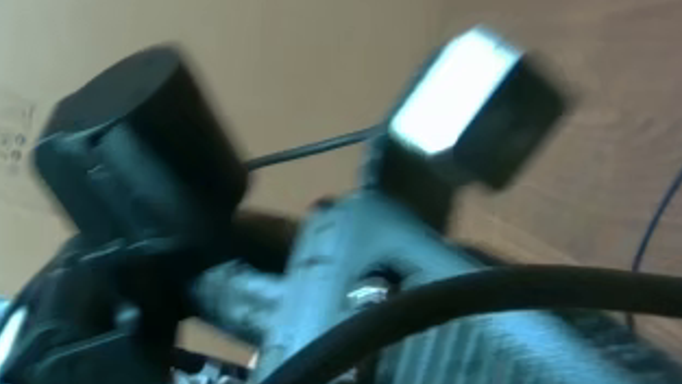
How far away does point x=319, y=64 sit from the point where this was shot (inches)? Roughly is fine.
Maybe 41 inches.

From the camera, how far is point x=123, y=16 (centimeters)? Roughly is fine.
It's roughly 95 centimeters from the lens.

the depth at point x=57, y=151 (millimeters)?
Its depth is about 237 millimeters.

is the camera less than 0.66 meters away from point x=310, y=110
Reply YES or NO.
NO.

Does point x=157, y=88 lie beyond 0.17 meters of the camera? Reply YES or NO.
YES.

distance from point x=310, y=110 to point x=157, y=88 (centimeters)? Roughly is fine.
Close to 82 centimeters.

